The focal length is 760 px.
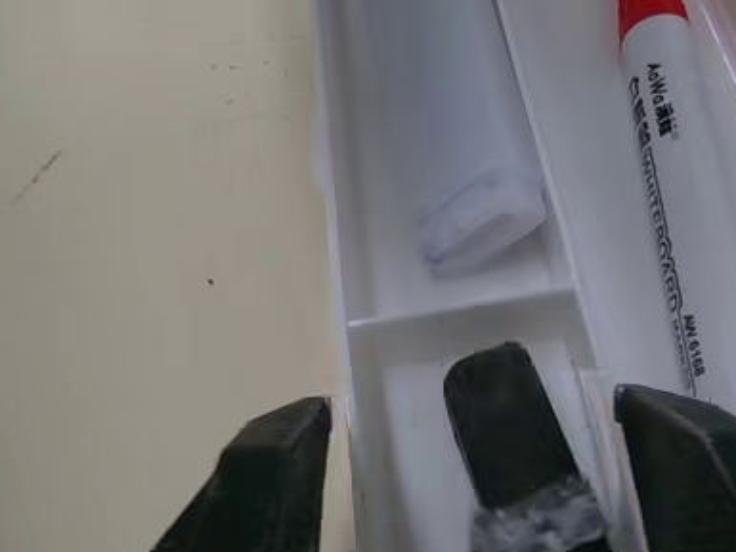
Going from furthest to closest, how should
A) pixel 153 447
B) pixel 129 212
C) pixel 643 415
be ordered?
pixel 129 212, pixel 153 447, pixel 643 415

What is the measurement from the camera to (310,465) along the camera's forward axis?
0.09 m

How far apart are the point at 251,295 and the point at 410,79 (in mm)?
51

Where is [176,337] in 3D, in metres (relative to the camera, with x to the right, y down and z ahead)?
(-0.036, 0.012, 0.144)

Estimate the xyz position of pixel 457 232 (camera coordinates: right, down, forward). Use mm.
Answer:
(16, -7, 130)

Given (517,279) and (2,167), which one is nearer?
(517,279)

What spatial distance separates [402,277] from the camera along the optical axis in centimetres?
13.8

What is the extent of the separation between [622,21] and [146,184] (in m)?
0.10

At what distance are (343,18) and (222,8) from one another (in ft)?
0.11

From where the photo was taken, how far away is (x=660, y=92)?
0.14 meters

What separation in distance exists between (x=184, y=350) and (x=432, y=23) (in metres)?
0.08

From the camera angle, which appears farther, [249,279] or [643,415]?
[249,279]

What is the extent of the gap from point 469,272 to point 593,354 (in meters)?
0.03

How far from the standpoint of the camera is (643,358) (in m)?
0.12

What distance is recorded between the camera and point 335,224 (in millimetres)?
144

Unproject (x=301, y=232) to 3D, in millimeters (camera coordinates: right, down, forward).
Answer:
(-13, -8, 151)

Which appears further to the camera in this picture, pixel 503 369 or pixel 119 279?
pixel 119 279

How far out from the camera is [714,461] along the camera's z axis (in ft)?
0.24

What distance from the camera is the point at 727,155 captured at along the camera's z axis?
138mm

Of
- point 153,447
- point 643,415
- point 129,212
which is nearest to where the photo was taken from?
point 643,415

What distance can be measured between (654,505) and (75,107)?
0.15 meters

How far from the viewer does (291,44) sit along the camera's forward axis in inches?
7.06

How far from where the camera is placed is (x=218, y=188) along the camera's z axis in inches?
6.34
